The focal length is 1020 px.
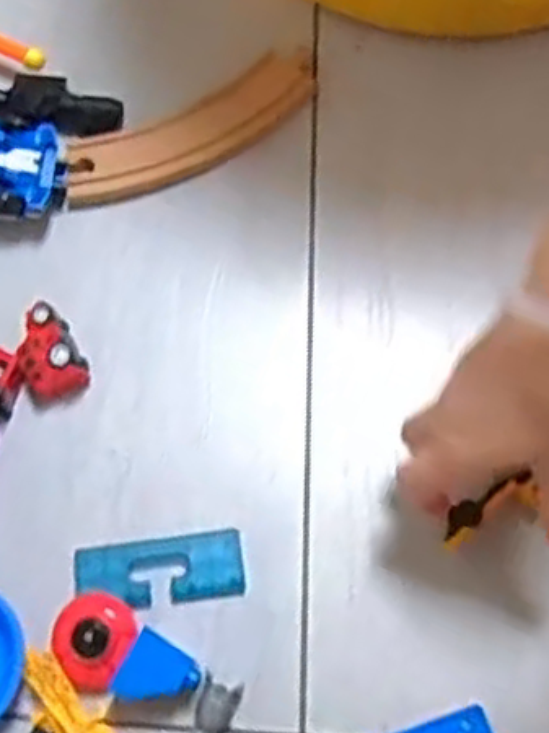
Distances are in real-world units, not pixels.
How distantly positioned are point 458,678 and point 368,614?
0.05m

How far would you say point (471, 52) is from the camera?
2.095 feet

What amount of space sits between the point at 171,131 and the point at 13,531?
247 mm

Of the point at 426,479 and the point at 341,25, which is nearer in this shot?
the point at 426,479

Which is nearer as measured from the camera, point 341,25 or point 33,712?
point 33,712

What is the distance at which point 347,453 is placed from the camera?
0.55m

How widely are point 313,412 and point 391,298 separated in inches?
3.32

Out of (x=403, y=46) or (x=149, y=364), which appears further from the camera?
(x=403, y=46)

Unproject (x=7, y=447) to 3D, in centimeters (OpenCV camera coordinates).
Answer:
(-14.4, 4.3, 54.8)

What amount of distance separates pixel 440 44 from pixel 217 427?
288 millimetres

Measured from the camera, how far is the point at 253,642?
0.52 metres

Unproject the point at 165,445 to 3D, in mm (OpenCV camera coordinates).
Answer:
(-59, 41, 550)

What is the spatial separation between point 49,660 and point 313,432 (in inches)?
6.78

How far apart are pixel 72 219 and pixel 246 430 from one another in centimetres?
16.3

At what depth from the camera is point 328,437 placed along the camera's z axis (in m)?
0.55

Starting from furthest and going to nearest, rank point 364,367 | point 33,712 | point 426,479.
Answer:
point 364,367 > point 33,712 > point 426,479

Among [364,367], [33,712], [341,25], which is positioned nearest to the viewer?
[33,712]

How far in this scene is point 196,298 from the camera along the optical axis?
570mm

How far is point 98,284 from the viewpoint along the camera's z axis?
0.58 meters

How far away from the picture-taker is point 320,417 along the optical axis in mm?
551

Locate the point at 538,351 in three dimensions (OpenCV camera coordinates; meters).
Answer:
(0.099, -0.007, 0.394)

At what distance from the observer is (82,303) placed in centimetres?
57.4

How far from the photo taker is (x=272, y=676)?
51.2cm
